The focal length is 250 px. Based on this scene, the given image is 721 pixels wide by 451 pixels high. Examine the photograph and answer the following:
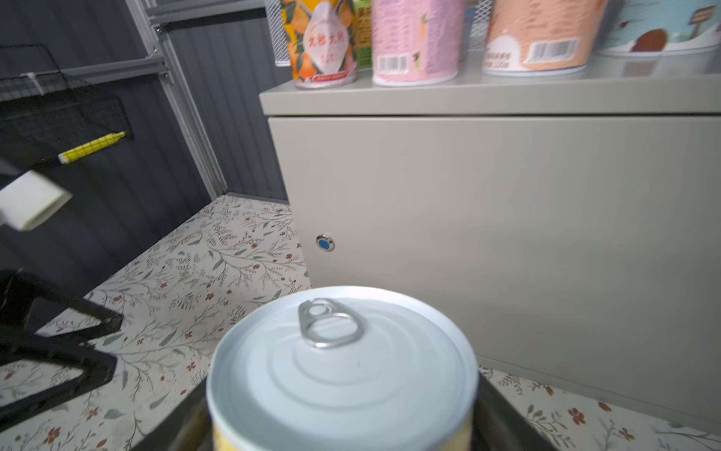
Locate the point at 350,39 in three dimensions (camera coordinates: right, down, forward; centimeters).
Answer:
(0.3, -15.1, 22.7)

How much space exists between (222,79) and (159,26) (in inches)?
7.04

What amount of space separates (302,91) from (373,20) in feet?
0.27

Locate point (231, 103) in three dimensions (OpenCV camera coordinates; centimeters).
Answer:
(-31.8, -29.8, 70.0)

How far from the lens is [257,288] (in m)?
0.52

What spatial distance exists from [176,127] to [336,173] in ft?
2.33

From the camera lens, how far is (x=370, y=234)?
0.31 m

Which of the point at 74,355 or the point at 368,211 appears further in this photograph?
the point at 368,211

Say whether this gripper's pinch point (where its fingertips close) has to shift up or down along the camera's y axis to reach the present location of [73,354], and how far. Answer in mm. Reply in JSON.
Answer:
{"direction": "down", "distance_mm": 24}

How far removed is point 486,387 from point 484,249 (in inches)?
8.57

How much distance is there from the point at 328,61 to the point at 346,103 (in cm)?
3.6

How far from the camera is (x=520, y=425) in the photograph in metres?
0.06

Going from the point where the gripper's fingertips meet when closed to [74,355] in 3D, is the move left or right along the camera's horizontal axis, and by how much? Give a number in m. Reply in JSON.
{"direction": "left", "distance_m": 0.158}

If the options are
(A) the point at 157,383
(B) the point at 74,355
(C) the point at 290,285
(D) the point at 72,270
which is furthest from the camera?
(D) the point at 72,270

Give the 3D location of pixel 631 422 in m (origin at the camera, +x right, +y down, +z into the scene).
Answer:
(0.338, 0.226, 0.302)

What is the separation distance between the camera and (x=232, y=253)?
0.62m

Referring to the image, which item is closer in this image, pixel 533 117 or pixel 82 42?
pixel 533 117

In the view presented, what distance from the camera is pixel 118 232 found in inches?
25.48

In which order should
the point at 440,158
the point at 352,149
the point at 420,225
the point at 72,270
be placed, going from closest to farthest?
the point at 440,158 → the point at 352,149 → the point at 420,225 → the point at 72,270

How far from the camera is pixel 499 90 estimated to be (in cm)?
18.4

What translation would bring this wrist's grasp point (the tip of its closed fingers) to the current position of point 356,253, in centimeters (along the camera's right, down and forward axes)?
(1.4, -0.8, 23.9)

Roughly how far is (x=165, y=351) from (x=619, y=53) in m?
0.68

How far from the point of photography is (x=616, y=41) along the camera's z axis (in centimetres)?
21.7

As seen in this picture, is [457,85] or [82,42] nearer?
[457,85]

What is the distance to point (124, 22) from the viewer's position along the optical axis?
59.8 centimetres

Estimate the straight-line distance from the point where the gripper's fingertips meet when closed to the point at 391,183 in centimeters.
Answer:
19.0

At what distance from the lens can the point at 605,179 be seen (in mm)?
191
